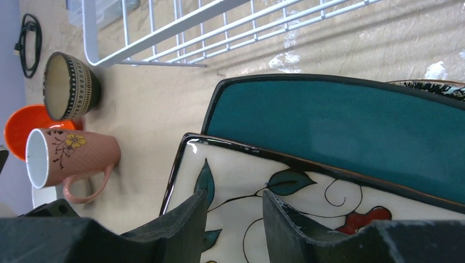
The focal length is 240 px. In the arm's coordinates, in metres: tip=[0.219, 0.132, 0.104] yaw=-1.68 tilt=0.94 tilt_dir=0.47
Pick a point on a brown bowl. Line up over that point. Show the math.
Brown bowl: at (72, 83)
Spot straight below the gripper: (240, 190)
Error right in the image ≈ -0.320 m
Error up in the image ≈ 0.117 m
Image right, in the arm's axes = (cos(yaw), sin(yaw)) = (cos(-1.68), sin(-1.68)) = (-0.109, -0.994)
Image up, in the arm's axes = (-sin(yaw), cos(yaw)) = (0.994, -0.109)
Move = error right × image right + error up × image up = -0.320 × (-0.109, -0.994) + 0.117 × (0.994, -0.109) = (0.151, 0.305) m
Goal = tip + move = (0.219, 0.132) + (0.151, 0.305) = (0.370, 0.437) m
Distance to move = √(0.151² + 0.305²) = 0.340 m
Already lined up (within 0.02 m)? 0.340 ≥ 0.02, so no
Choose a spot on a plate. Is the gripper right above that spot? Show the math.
Plate: at (344, 198)
Spot straight below the gripper: (240, 190)
Error right in the image ≈ 0.060 m
Error up in the image ≈ 0.001 m
Image right, in the arm's axes = (cos(yaw), sin(yaw)) = (cos(-1.68), sin(-1.68)) = (-0.109, -0.994)
Image up, in the arm's axes = (-sin(yaw), cos(yaw)) = (0.994, -0.109)
Move = error right × image right + error up × image up = 0.060 × (-0.109, -0.994) + 0.001 × (0.994, -0.109) = (-0.006, -0.060) m
Goal = tip + move = (0.219, 0.132) + (-0.006, -0.060) = (0.213, 0.072) m
Distance to move = √((-0.006)² + (-0.060)²) = 0.060 m
Lined up (within 0.02 m)? 0.060 ≥ 0.02, so no
